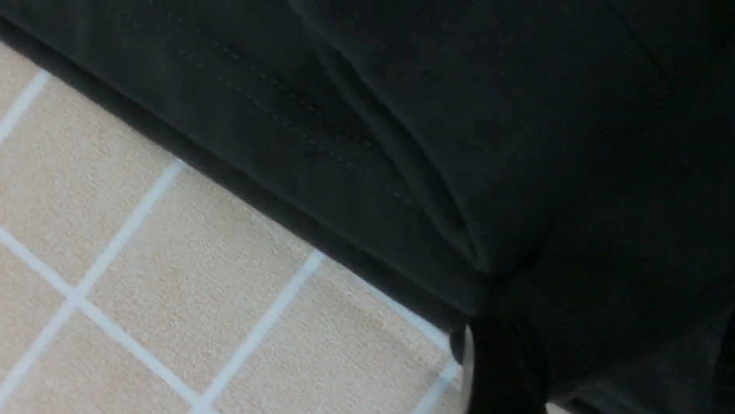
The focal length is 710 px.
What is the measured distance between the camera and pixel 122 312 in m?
0.165

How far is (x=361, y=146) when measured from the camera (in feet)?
0.510

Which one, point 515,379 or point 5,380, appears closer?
point 515,379

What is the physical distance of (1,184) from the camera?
0.546ft

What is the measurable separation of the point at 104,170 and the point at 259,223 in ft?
0.126

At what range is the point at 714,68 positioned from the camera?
13.8 cm

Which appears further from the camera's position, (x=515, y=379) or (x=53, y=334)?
(x=53, y=334)

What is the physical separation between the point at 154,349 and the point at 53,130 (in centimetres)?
5.7

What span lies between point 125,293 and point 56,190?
29mm

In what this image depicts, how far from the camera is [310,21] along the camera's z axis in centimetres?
13.4

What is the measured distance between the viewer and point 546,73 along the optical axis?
5.73 inches

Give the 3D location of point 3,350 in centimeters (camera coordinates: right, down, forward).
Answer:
(-8.6, 3.4, 16.7)

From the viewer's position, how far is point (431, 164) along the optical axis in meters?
0.150

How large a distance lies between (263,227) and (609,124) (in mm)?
78

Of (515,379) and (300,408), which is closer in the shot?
(515,379)

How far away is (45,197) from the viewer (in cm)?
16.6

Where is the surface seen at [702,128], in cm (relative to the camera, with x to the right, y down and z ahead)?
(6.3, -1.5, 13.6)

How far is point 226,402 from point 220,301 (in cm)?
2.3

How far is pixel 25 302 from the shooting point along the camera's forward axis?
167 mm

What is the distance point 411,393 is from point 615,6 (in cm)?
9.3

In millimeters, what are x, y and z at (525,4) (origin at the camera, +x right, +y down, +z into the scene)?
(32, -42, 146)
